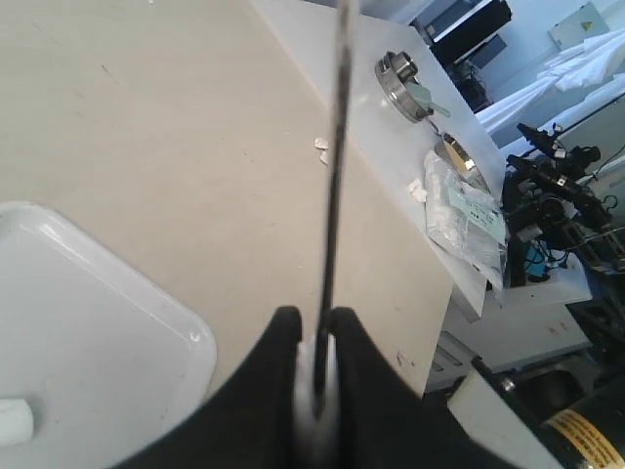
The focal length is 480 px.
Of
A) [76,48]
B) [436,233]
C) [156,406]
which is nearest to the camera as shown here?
[156,406]

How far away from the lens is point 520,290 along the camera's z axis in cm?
165.6

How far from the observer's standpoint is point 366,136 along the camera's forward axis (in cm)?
99.1

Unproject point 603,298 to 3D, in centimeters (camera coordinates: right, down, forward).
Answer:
(93.1, 27.6, 155.4)

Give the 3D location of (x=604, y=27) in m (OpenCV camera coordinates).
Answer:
(3.191, -2.005, 5.279)

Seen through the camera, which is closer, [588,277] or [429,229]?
[429,229]

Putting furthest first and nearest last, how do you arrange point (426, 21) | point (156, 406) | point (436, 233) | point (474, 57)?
1. point (474, 57)
2. point (426, 21)
3. point (436, 233)
4. point (156, 406)

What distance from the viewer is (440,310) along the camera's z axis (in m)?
0.803

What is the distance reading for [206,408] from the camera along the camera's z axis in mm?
74

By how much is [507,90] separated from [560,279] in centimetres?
449.7

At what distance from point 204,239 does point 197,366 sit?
13.5 cm

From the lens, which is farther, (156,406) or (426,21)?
(426,21)

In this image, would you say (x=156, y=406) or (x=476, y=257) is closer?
(x=156, y=406)

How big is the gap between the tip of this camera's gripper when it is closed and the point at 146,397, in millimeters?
276

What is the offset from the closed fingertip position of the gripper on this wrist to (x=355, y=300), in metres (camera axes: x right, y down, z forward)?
(0.056, 0.083, 0.505)

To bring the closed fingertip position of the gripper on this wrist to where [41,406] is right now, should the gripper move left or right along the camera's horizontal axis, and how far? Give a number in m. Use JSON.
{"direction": "left", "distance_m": 0.166}

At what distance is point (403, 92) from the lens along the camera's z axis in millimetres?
1259

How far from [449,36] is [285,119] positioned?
16.337 feet

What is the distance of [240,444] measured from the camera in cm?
6.3

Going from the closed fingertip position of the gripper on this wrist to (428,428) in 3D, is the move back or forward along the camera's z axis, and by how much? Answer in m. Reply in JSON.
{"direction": "back", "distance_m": 0.052}

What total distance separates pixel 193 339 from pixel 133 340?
0.168 feet

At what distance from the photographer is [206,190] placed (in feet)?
1.723

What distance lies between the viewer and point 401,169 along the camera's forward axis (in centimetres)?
104.0

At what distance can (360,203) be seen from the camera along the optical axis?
797mm

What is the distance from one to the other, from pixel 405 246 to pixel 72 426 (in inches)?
24.49

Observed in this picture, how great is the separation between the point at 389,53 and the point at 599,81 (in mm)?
2753

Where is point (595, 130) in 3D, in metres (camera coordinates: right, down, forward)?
(2.105, -0.606, 3.608)
